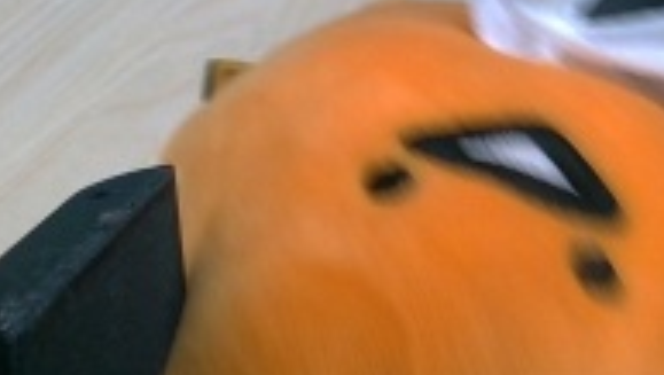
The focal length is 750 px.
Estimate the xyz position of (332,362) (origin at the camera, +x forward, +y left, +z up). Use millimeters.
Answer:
(86, 0, -20)

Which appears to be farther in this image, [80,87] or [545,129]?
[80,87]

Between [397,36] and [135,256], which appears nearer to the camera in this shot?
[135,256]

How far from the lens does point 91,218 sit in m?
0.082

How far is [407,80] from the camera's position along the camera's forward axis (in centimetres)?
10.5

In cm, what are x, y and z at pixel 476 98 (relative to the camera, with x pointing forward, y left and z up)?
(10.0, -2.0, 1.2)

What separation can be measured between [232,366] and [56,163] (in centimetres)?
15.5

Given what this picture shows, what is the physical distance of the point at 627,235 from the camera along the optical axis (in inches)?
3.52

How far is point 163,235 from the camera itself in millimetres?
90

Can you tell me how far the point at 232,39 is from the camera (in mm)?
266

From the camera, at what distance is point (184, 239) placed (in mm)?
106

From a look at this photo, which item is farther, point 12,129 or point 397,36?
point 12,129

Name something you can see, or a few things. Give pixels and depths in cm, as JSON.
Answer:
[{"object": "orange plush toy", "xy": [500, 311], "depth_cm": 8.5}]

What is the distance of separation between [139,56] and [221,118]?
0.480 ft

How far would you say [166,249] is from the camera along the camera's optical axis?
92mm

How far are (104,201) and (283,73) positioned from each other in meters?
0.042

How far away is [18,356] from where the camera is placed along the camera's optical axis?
0.209ft

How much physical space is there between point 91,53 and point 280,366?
0.656 feet
